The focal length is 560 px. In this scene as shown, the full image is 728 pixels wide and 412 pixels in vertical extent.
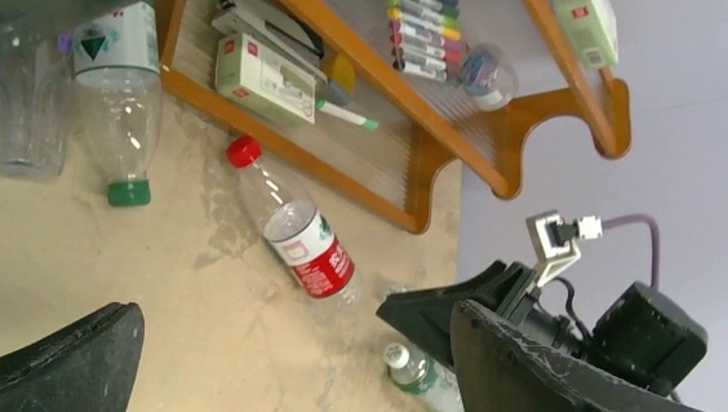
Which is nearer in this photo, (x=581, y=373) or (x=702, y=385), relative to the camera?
(x=581, y=373)

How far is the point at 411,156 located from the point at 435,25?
29.8 cm

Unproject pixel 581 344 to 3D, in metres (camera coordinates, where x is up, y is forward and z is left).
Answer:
(-0.114, 0.470, -0.179)

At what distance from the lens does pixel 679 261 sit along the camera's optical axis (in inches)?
33.92

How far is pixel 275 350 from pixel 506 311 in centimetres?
26.7

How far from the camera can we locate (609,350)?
17.62 inches

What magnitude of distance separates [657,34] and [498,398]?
737 millimetres

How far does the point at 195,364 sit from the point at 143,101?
24.1 centimetres

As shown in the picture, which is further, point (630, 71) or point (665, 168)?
point (665, 168)

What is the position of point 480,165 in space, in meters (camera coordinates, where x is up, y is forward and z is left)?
(0.049, 0.697, -0.142)

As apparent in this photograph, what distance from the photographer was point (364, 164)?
744 millimetres

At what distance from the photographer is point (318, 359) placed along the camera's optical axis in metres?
0.647

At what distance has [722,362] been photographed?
30.63 inches

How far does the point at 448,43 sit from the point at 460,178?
1.484 feet

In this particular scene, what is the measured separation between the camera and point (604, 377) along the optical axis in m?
0.097

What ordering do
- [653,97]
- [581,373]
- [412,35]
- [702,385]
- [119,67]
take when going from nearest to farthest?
[581,373] < [119,67] < [412,35] < [702,385] < [653,97]

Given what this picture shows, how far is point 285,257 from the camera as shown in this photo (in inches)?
22.66

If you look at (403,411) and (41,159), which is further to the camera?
(403,411)

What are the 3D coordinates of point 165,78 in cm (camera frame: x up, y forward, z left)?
(11.0, 47.1, 17.2)

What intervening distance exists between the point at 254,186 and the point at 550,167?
23.83 inches

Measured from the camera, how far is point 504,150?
2.568ft

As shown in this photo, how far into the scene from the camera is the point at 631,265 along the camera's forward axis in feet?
2.871

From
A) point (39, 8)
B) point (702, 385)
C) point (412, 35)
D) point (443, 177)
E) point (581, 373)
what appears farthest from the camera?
point (443, 177)
